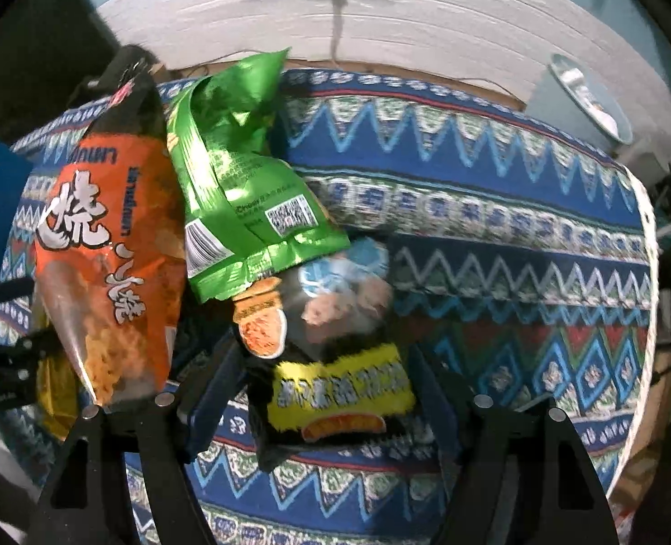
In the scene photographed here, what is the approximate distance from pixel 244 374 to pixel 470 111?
179mm

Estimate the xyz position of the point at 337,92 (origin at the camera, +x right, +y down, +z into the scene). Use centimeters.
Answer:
(0.2, -10.5, 13.8)

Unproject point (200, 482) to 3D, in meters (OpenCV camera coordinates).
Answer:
(-0.079, 0.126, 0.117)

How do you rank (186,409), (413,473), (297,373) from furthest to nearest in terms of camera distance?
1. (413,473)
2. (297,373)
3. (186,409)

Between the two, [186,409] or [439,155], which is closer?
[186,409]

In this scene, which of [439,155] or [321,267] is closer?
[321,267]

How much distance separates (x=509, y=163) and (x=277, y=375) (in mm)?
163

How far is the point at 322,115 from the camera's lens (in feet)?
0.462

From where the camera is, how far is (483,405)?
68 millimetres

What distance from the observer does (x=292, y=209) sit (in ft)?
0.348

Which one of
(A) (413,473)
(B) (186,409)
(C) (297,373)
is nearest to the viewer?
(B) (186,409)

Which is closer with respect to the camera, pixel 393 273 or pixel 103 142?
pixel 103 142

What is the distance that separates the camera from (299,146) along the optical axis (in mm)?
144

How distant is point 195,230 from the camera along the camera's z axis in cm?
10.2

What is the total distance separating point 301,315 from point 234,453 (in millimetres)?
98

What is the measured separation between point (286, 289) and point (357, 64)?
752mm

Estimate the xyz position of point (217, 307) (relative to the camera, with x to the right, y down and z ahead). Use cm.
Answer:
(-6.3, 1.9, 14.0)

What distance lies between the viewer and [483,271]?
0.440ft

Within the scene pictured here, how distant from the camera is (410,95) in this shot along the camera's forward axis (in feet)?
0.438

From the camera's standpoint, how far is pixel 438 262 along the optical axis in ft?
0.450

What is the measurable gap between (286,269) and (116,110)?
11.5 centimetres

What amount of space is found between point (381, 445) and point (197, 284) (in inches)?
4.71

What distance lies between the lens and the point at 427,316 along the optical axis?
135 millimetres
